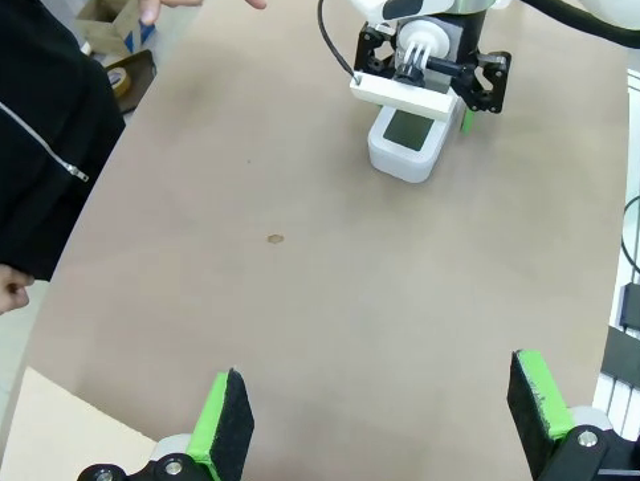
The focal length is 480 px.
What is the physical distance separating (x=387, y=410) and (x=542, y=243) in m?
0.232

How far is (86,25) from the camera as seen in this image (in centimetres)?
163.1

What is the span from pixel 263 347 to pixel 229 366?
0.124 ft

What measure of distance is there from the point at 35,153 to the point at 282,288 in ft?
1.145

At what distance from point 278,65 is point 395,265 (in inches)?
11.46

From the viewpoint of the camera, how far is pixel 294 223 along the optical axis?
49.6 centimetres

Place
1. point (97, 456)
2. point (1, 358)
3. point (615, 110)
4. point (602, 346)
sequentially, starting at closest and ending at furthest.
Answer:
1. point (97, 456)
2. point (602, 346)
3. point (615, 110)
4. point (1, 358)

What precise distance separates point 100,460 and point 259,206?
0.299 metres

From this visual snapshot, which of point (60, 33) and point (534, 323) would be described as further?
point (60, 33)

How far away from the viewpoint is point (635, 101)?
670 millimetres

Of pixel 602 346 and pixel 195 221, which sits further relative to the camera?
pixel 195 221

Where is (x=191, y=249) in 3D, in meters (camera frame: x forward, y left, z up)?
(0.498, 0.137, -0.010)

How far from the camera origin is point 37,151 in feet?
1.678

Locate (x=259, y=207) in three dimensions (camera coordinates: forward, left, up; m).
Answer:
(0.506, 0.065, 0.035)

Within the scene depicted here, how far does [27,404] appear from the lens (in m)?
0.342

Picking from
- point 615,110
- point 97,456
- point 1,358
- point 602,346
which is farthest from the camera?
point 1,358

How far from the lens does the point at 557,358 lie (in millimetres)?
421

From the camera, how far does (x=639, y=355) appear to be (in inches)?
20.76

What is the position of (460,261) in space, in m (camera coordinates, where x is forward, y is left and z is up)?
(0.465, -0.140, -0.021)

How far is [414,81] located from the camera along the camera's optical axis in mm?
327

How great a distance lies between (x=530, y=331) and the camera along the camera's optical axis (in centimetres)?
43.4

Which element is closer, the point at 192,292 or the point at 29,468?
the point at 29,468

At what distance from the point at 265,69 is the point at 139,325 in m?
0.337
